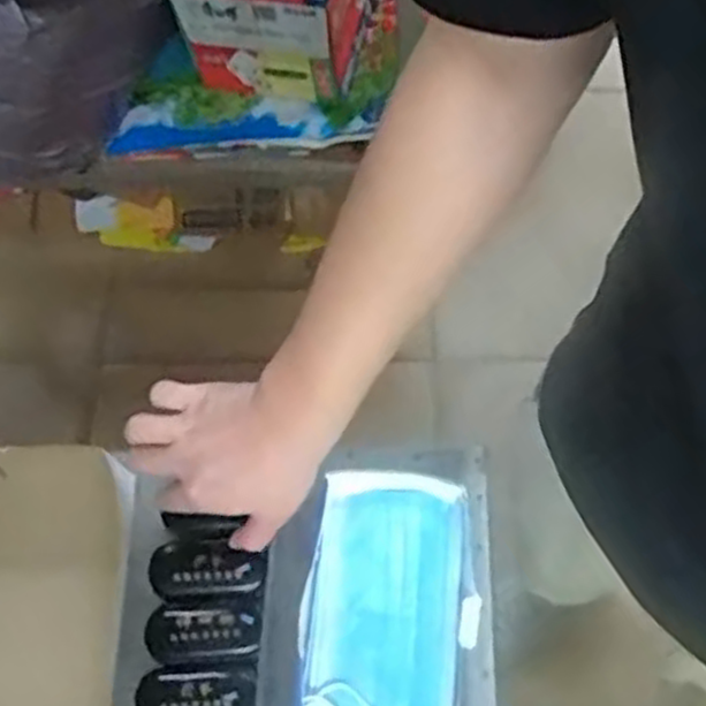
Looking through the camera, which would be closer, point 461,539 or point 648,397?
point 648,397

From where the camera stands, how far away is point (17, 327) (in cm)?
156.4

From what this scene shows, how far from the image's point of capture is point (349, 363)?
1.603 ft

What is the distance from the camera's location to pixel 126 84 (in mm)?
1484

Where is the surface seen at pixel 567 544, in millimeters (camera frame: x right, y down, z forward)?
(162, 144, 628)

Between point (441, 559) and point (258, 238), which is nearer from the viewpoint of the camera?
point (441, 559)

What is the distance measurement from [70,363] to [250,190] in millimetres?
452

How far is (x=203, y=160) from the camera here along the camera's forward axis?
5.002ft

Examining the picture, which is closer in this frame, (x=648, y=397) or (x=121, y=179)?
(x=648, y=397)

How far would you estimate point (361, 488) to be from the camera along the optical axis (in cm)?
60.1

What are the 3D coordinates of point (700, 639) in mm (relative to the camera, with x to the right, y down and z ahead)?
(216, 178, 507)

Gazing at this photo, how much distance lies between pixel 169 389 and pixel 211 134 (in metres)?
1.077

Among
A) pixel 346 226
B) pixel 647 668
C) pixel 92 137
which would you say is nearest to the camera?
pixel 346 226

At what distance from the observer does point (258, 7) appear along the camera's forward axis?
1.420m

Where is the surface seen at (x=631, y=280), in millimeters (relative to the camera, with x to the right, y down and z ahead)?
(158, -40, 482)

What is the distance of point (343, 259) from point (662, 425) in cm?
21.3

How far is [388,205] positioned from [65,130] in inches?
45.24

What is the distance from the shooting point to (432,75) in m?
0.431

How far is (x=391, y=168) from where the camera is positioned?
1.477 ft

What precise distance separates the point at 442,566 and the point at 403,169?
27.5 centimetres

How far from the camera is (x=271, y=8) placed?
1.411 metres

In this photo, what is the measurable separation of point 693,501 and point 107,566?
421 mm

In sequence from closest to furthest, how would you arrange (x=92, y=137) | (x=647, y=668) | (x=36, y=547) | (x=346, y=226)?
(x=346, y=226)
(x=36, y=547)
(x=647, y=668)
(x=92, y=137)
